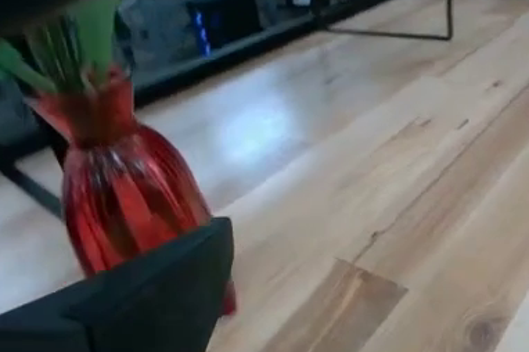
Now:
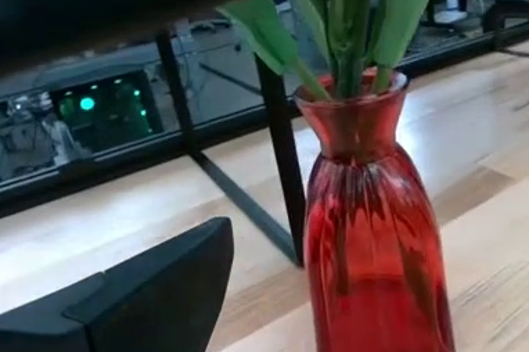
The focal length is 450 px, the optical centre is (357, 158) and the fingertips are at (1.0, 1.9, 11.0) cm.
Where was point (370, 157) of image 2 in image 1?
[112, 141]
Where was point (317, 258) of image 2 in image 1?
[81, 239]
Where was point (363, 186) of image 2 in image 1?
[109, 167]
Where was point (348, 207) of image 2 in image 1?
[99, 188]
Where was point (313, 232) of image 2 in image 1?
[72, 216]
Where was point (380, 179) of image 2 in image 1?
[124, 159]
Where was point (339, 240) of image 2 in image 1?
[97, 220]
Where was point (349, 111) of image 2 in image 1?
[78, 104]
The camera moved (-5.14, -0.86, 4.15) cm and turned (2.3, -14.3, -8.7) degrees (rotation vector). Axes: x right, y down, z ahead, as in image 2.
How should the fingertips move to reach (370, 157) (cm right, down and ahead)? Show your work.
Same point in image 1: (112, 141)
Lens distortion: small
Corrected for the turn = (112, 141) rotated by (-2.3, 14.3, 8.7) degrees = (246, 134)
Shift in x = 246 - 370 = -124 px
Pixels from centre = 246 - 357 = -111 px
Depth = (focal length * move right - pixels from centre * move ahead) / shift = (450 * (-5.14) - (-111) * 4.15) / (-124) = (-2313 - (-460.65)) / (-124) = -1852.35 / (-124) = 14.9 cm
Right of the camera = (x - centre x) * depth / focal length = (370 - 357) * 14.9 / 450 = 0.4 cm
Down from the camera = (y - centre y) * depth / focal length = (157 - 158) * 14.9 / 450 = 0.0 cm
From the fingertips = (right, down, depth) - fingertips = (0.4, 0.0, 14.9) - (1.0, 1.9, 11.0) = (-0.6, -1.9, 3.9) cm
Between the fingers? no
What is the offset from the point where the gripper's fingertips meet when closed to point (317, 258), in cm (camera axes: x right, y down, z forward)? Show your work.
Same point in image 1: (81, 239)
Lens distortion: small
Corrected for the turn = (81, 239) rotated by (-2.3, 14.3, 8.7) degrees = (207, 217)
Shift in x = 207 - 317 = -110 px
Pixels from centre = 207 - 357 = -150 px
Depth = (focal length * move right - pixels from centre * move ahead) / shift = (450 * (-5.14) - (-150) * 4.15) / (-110) = (-2313 - (-622.5)) / (-110) = -1690.5 / (-110) = 15.4 cm
Right of the camera = (x - centre x) * depth / focal length = (317 - 357) * 15.4 / 450 = -1.4 cm
Down from the camera = (y - centre y) * depth / focal length = (258 - 158) * 15.4 / 450 = 3.4 cm
From the fingertips = (right, down, depth) - fingertips = (-1.4, 3.4, 15.4) - (1.0, 1.9, 11.0) = (-2.4, 1.5, 4.4) cm
Between the fingers? no
